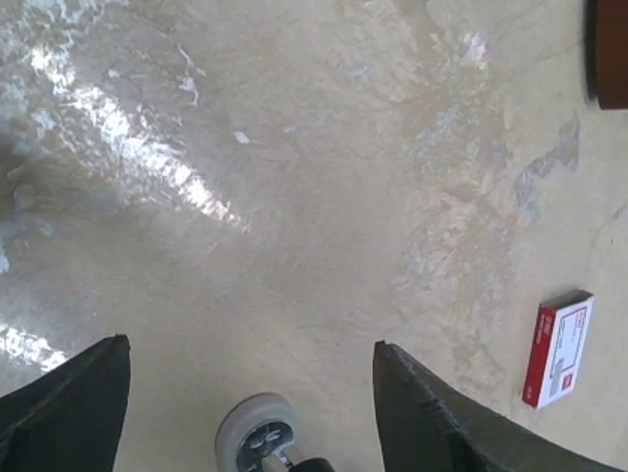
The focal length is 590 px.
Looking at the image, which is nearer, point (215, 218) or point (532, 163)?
point (215, 218)

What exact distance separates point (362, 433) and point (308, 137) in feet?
0.509

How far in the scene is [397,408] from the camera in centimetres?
11.8

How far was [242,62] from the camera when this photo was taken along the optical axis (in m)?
0.194

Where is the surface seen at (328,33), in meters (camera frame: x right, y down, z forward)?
(0.005, -0.072, 0.210)

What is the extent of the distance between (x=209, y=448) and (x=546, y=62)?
233mm

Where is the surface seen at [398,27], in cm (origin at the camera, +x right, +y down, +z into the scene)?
(3.2, -7.9, 22.8)

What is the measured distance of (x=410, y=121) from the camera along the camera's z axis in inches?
9.68

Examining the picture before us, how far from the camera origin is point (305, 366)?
9.95 inches

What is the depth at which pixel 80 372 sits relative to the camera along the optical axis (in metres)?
0.110

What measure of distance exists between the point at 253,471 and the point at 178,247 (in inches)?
4.17

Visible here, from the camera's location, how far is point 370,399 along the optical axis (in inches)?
11.23

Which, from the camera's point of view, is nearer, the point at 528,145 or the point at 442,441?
the point at 442,441

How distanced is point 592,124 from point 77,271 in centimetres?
27.5

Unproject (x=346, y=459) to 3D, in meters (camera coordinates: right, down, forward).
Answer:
(0.016, 0.111, 0.289)

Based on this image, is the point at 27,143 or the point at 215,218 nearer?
the point at 27,143

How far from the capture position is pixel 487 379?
34.1 cm

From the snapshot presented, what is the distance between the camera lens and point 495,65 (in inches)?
10.44

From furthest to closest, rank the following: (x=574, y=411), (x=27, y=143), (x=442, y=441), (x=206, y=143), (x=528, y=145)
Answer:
(x=574, y=411), (x=528, y=145), (x=206, y=143), (x=27, y=143), (x=442, y=441)

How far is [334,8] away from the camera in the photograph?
208mm

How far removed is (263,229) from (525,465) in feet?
0.508

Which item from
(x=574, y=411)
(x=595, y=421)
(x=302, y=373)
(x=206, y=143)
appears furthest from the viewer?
(x=595, y=421)

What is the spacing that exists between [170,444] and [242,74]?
0.464 ft
